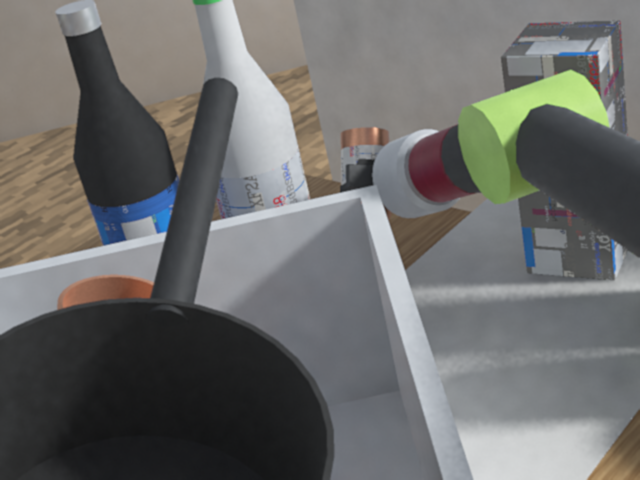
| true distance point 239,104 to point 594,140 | 31.4 cm. |
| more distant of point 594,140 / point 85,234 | Point 85,234. |
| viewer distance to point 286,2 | 322.9 cm. |
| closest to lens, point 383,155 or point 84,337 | Point 84,337. |
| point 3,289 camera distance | 72.4 cm. |
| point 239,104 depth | 81.0 cm. |
